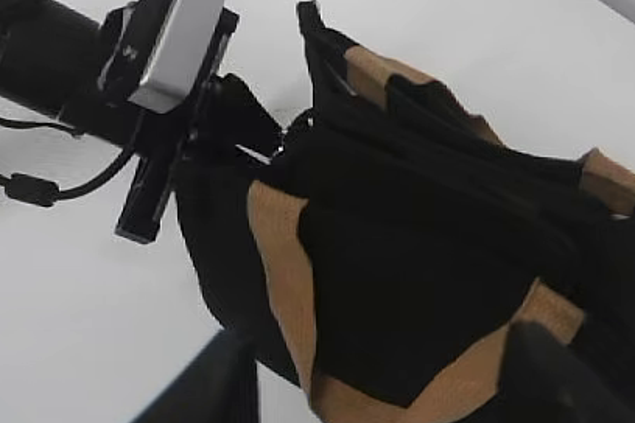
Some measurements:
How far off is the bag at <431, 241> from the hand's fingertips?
~20.8 cm
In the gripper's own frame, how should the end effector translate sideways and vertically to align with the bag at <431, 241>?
2.6 cm to the right / 6.7 cm down
